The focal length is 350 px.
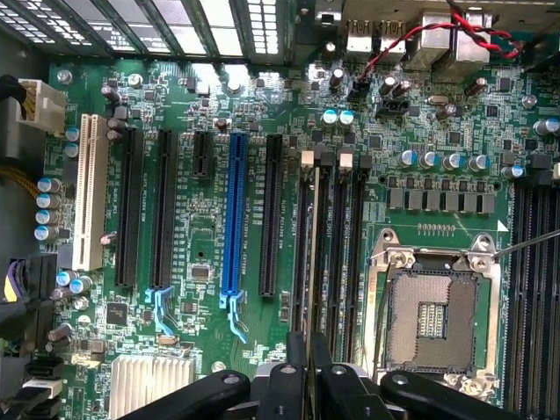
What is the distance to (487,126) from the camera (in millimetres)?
200

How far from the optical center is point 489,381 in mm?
196

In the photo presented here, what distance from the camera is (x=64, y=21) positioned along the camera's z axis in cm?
16.8

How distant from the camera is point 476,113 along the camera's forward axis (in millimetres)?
201

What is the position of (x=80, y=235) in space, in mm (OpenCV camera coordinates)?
(-109, 14, 187)

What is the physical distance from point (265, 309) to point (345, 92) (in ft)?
0.44

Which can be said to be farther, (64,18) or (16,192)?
(16,192)

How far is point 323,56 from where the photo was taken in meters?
0.20

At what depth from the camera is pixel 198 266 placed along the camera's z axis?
0.20 metres

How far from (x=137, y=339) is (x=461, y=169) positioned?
0.700 feet

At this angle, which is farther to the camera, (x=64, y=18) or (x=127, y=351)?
(x=127, y=351)

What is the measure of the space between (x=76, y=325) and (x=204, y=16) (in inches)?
7.24

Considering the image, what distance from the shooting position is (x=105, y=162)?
197 millimetres

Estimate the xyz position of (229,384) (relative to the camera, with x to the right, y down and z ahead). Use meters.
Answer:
(-0.013, 0.046, 0.090)

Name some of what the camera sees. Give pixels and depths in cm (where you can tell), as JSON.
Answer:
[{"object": "open CPU socket", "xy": [434, 319], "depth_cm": 19.7}, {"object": "ram", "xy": [312, 245]}]

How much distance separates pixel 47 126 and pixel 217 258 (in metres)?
0.12

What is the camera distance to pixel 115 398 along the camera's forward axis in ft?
0.63
